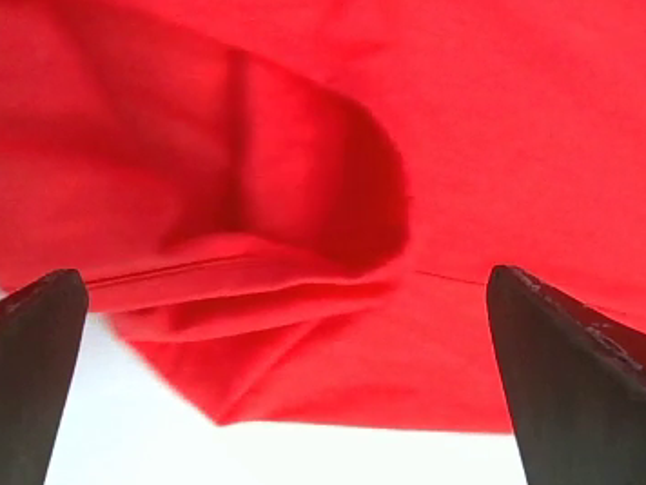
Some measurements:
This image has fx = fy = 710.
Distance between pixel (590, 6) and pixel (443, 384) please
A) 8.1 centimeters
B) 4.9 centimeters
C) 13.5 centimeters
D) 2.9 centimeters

C

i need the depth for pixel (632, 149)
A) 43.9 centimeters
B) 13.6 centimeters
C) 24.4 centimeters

C

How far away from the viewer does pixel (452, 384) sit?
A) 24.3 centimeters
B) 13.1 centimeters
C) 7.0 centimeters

A

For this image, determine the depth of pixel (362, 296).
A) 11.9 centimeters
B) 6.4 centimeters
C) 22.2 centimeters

C

